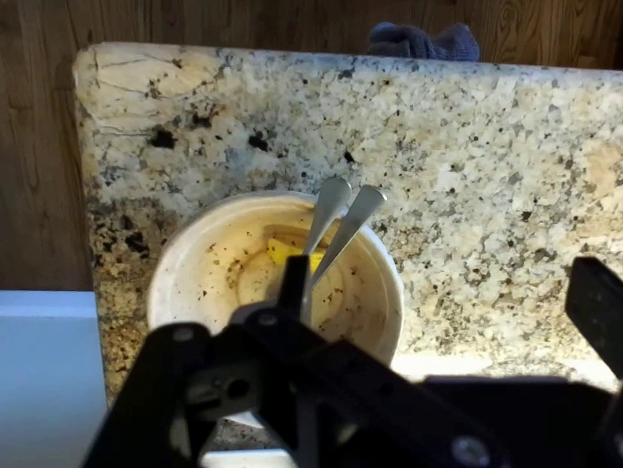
please estimate depth for the top bowl at (193, 280)
[a] 832 mm [b] 411 mm [c] 1685 mm
=> [b] 411 mm
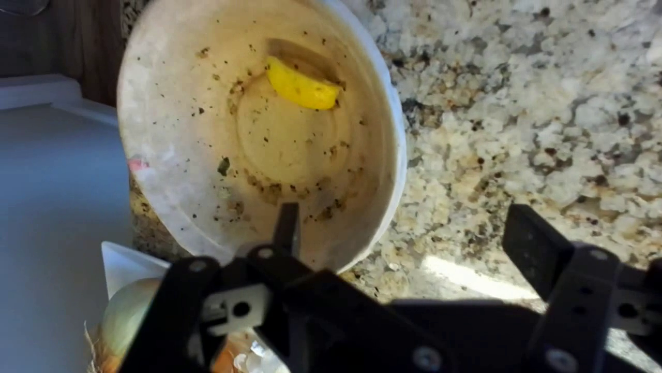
please estimate depth for the curved yellow wedge at (302, 88)
[a] 255 mm [b] 33 mm [c] 65 mm [d] 129 mm
=> [a] 255 mm
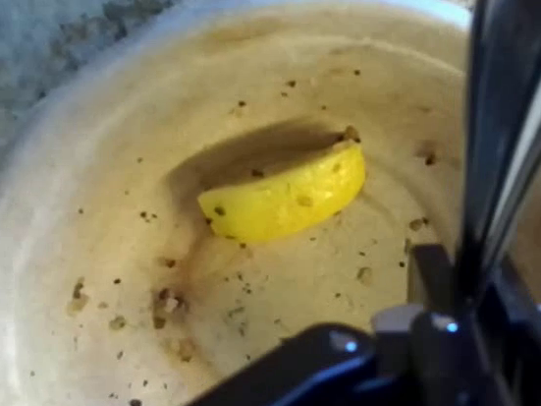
please estimate depth for the yellow lemon wedge at (290, 193)
[a] 107 mm [b] 510 mm [c] 1112 mm [d] 234 mm
=> [d] 234 mm
